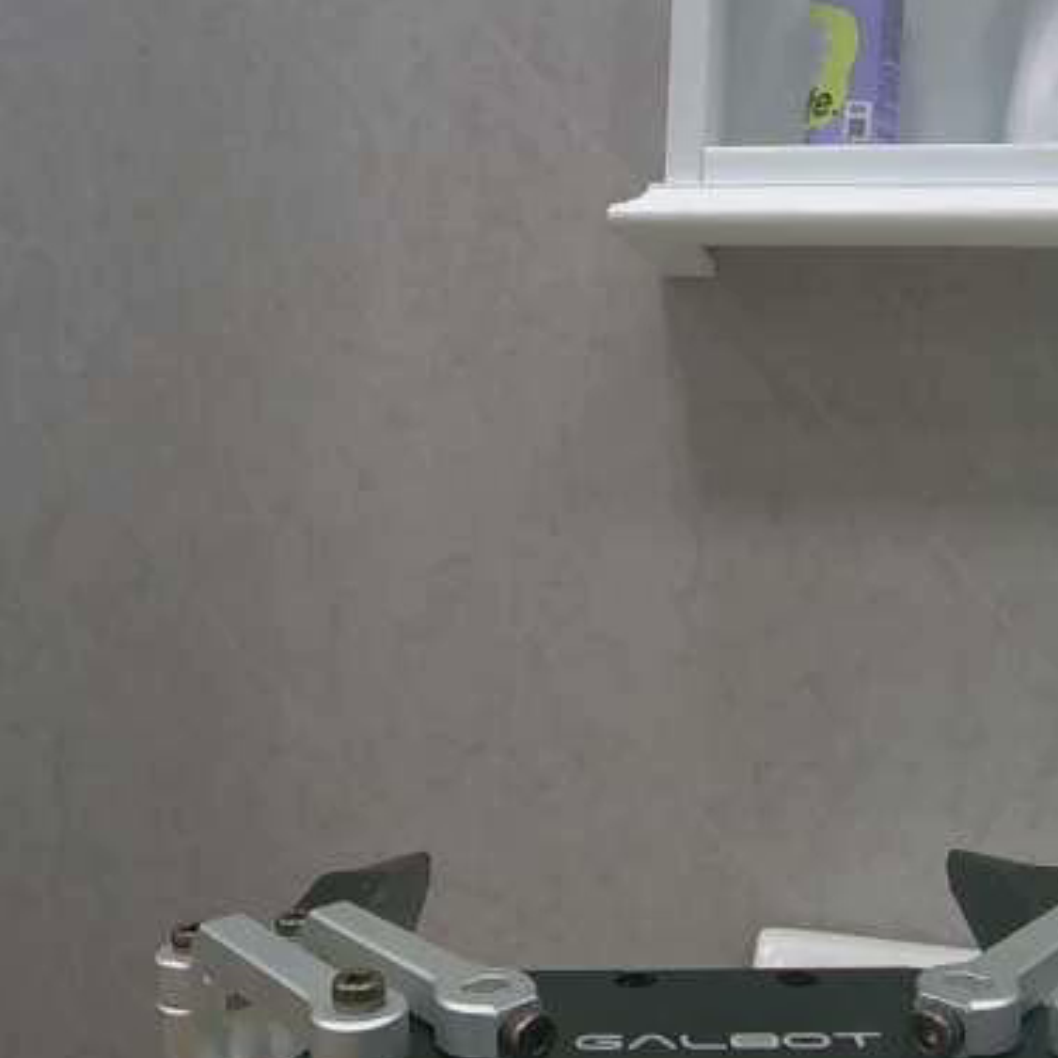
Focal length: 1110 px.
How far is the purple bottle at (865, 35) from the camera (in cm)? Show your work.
Physical size ≈ 3.9 cm
Edges: (815, 34), (900, 36)
Apparent size = √((900 − 815)² + (36 − 34)²) = 85 px
Distance from the camera = focal length × physical size / apparent size = 1110 × 3.9 / 85 = 50.9 cm
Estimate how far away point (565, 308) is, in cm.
61.2
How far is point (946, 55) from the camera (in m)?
0.56
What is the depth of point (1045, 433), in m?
0.57
